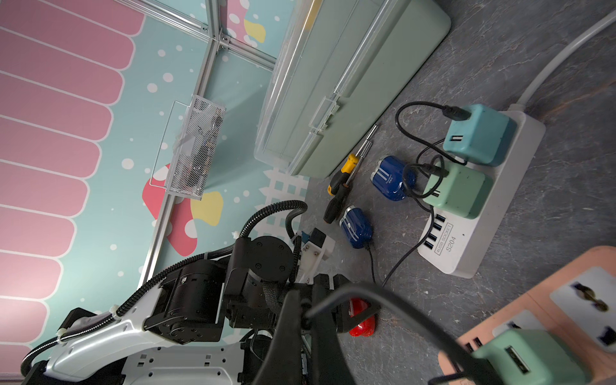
Can you tell me whether the spot at pixel (141,72) or the spot at pixel (364,358) is closer to the camera? Use a full sentence. Of the spot at pixel (141,72) and the spot at pixel (364,358), the camera is closer to the spot at pixel (364,358).
What's the distance from my viewpoint to the spot at pixel (455,84)? Use a full sentence. The spot at pixel (455,84) appears at a camera distance of 29.8 centimeters.
Judging from the image, how far is the spot at pixel (186,59) from the spot at pixel (455,84)? Use a full sentence. The distance separating the spot at pixel (186,59) and the spot at pixel (455,84) is roughly 76.9 centimeters.
